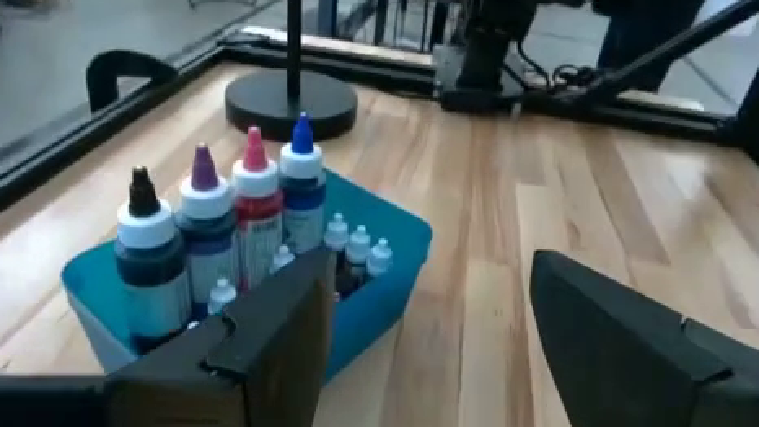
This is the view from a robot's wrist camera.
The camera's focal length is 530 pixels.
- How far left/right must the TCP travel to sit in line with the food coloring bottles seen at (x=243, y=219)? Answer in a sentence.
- Measured left/right from the fingertips, the food coloring bottles seen at (x=243, y=219) sits 104 mm left.
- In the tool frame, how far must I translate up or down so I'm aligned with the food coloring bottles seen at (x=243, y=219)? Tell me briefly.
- It's 76 mm down in the gripper's frame.
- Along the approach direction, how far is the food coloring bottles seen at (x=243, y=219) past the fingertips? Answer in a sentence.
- Moving straight along its axis, the tool tip reaches the level of the food coloring bottles seen at (x=243, y=219) after 201 mm.
